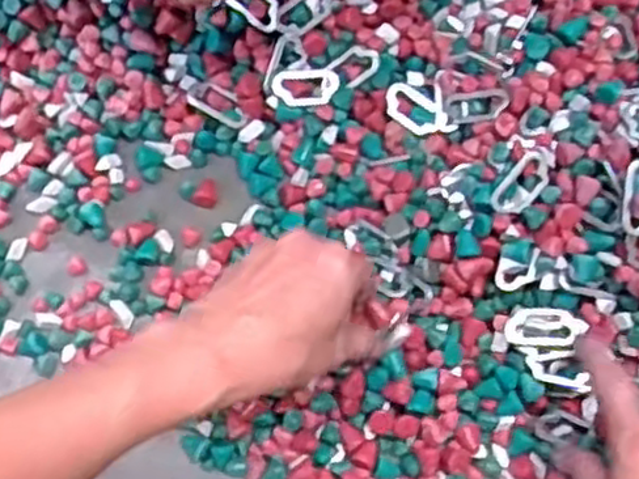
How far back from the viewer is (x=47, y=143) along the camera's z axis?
21.01 inches

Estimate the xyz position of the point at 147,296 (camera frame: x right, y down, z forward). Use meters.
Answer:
(-0.100, 0.033, 0.517)

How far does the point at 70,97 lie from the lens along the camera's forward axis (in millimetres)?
536

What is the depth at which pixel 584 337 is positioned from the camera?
18.54 inches

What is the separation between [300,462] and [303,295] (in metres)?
0.130

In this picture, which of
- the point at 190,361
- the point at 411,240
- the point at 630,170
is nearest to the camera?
the point at 190,361

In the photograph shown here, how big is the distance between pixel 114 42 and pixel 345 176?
0.523 feet

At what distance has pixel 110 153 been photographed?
53.4cm

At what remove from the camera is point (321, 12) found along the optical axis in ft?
1.698

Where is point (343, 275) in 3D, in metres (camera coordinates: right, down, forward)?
(0.011, 0.017, 0.414)

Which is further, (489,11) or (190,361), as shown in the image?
(489,11)

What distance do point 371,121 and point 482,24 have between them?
3.41 inches

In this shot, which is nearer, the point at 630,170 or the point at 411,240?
the point at 630,170

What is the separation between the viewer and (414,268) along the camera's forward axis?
0.500 metres

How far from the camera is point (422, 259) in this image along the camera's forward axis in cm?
50.0

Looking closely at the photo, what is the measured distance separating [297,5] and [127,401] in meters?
0.269

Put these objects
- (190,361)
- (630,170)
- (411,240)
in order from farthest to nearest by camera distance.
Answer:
(411,240) → (630,170) → (190,361)

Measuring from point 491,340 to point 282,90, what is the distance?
0.189m

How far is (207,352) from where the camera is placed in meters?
0.377

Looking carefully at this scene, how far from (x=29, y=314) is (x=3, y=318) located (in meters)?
0.015

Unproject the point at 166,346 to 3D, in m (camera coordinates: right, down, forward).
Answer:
(-0.064, 0.045, 0.372)

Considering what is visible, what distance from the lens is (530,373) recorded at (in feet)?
1.607
